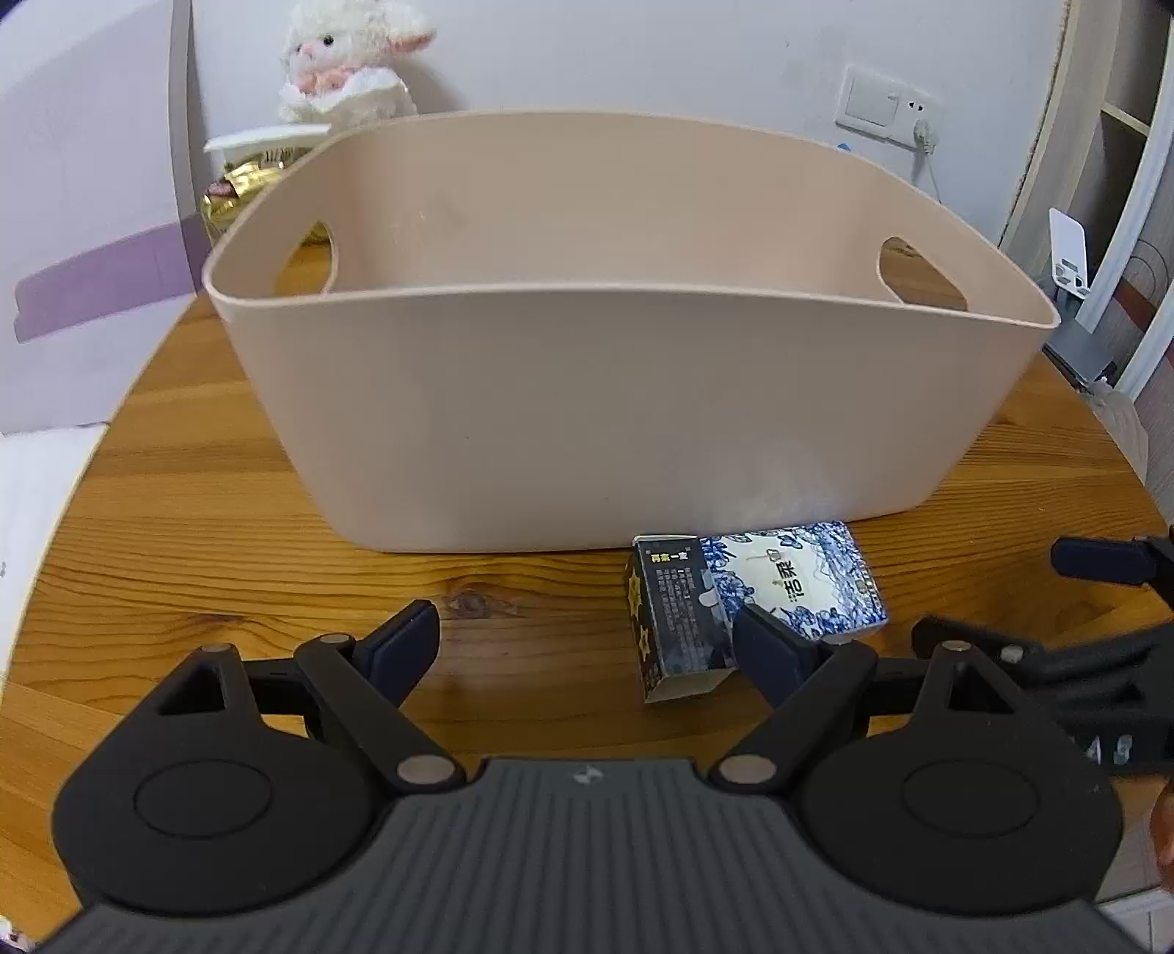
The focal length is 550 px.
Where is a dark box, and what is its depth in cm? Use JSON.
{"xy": [671, 616], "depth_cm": 16.6}
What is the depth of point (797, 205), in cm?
28.8
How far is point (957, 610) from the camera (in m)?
0.198
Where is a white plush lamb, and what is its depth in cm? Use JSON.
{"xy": [348, 64], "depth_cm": 36.3}
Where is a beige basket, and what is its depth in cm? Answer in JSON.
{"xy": [588, 411], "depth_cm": 13.7}
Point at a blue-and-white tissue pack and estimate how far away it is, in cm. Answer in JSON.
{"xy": [800, 577], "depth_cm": 17.9}
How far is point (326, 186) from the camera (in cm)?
20.5
